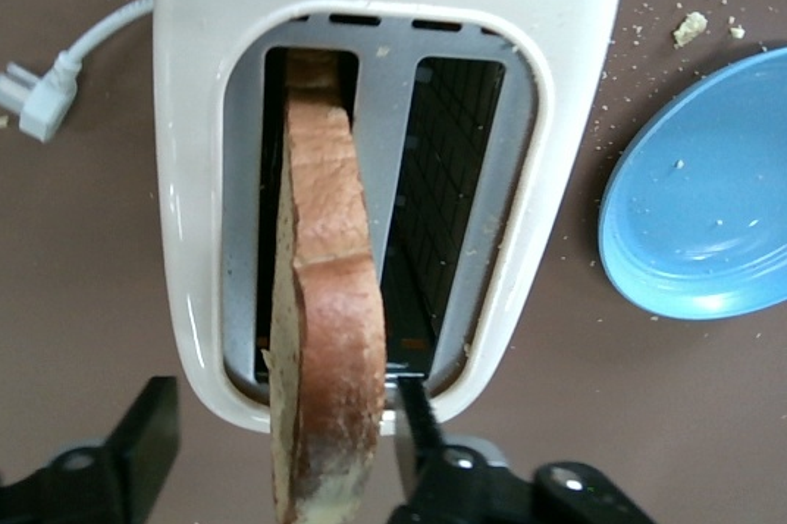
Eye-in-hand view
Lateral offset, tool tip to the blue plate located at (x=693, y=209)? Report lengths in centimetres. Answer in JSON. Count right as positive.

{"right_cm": 26}

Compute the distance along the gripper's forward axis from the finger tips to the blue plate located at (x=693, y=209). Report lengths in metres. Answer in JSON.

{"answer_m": 0.22}

